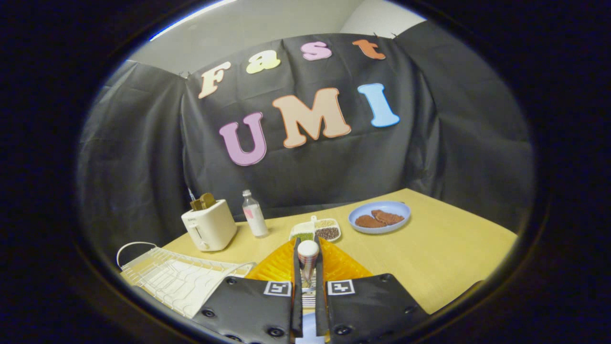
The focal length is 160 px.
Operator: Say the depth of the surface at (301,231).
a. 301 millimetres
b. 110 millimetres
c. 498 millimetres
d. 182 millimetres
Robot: c.
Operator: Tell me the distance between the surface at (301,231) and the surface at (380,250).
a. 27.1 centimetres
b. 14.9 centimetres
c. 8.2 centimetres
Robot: a.
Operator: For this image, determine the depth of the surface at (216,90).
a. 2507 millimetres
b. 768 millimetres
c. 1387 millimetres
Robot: b.
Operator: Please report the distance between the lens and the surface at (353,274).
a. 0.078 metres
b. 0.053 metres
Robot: a.
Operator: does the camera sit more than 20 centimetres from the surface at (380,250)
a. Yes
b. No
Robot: a.
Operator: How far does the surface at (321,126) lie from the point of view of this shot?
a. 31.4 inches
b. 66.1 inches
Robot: a.
